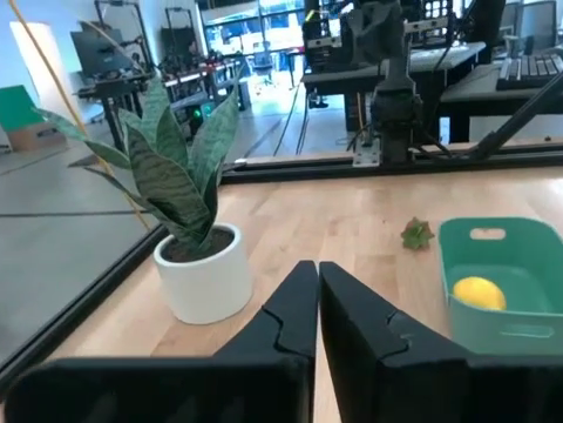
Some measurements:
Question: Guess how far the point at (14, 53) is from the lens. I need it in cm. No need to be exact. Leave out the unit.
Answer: 518

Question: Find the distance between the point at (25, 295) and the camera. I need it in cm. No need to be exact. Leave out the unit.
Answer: 209

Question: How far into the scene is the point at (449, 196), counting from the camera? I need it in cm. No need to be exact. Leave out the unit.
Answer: 59

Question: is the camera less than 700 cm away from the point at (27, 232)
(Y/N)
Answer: Y

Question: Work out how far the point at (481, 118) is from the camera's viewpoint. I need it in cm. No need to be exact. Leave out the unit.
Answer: 101

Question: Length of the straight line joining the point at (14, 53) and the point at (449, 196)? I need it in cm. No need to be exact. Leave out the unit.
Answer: 639

